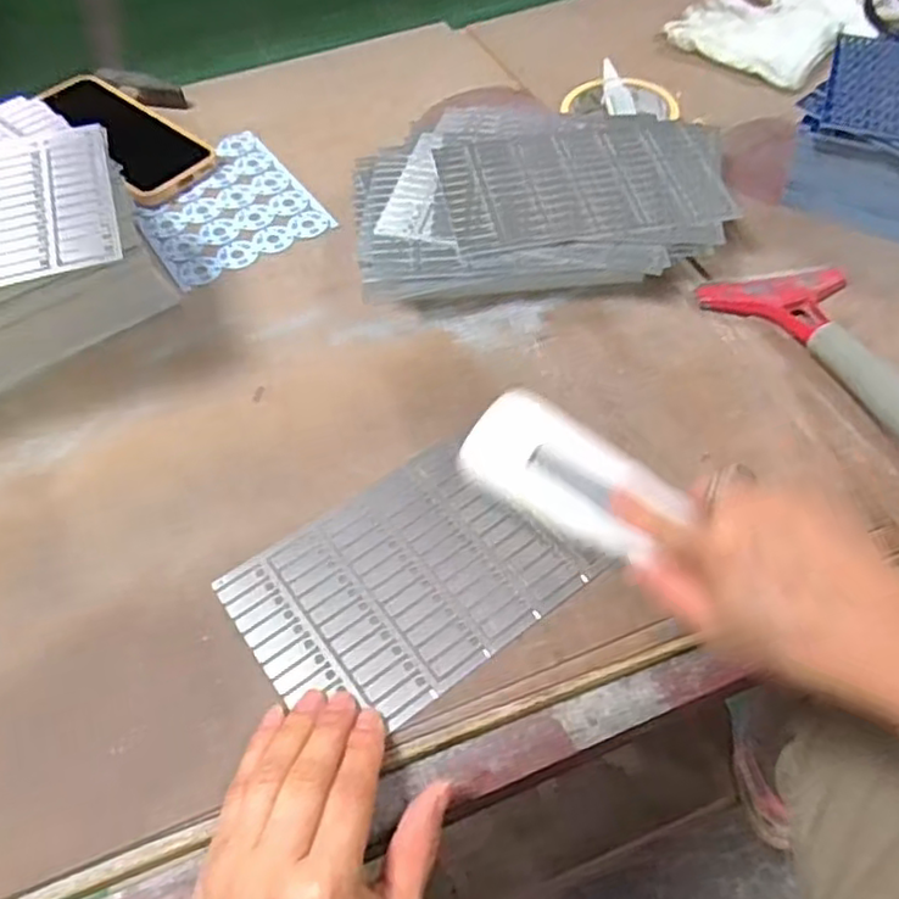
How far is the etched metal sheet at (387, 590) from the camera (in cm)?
40.4
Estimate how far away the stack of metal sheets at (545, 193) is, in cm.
56.2
